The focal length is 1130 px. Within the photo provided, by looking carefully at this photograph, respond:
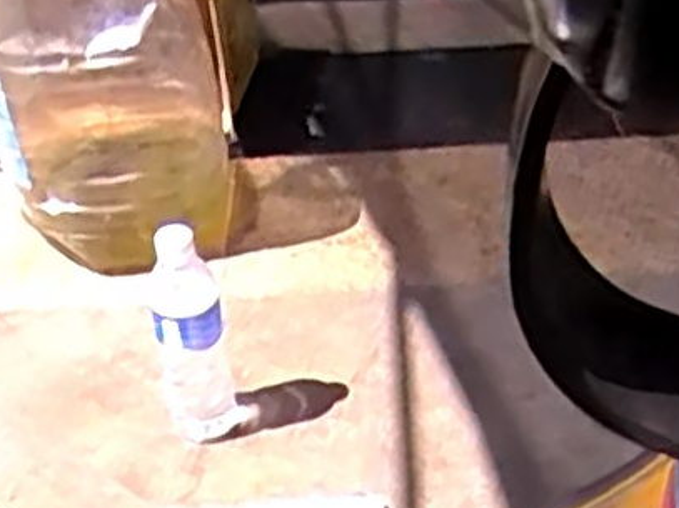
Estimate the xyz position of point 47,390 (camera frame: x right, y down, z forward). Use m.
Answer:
(-0.294, 0.139, 1.157)

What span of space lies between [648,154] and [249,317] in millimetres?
606

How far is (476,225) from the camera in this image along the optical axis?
1.315 meters

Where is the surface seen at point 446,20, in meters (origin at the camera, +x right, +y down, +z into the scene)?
(0.175, -0.381, 1.862)

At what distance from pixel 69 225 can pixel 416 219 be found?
15.68 inches

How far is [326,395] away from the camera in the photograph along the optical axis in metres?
1.143

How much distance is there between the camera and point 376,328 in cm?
122.0

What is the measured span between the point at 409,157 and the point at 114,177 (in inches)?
16.06

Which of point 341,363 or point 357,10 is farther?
point 357,10

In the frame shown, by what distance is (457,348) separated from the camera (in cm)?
116.5

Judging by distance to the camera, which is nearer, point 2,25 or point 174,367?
point 174,367

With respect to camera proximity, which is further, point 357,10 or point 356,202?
point 357,10

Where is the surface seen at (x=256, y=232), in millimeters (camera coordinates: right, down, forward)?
(-100, -26, 1384)

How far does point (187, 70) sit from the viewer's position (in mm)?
1390

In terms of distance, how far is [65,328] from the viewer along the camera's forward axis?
49.05 inches

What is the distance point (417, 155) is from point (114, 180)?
0.415 meters

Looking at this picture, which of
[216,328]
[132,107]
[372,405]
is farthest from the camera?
[132,107]

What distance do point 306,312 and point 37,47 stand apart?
0.395 metres

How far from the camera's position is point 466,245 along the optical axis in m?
1.308

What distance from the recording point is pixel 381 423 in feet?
3.654

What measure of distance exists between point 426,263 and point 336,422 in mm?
271

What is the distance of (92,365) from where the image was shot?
119.3cm

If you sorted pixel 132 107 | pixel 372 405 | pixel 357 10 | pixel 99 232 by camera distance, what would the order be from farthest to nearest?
1. pixel 357 10
2. pixel 132 107
3. pixel 99 232
4. pixel 372 405
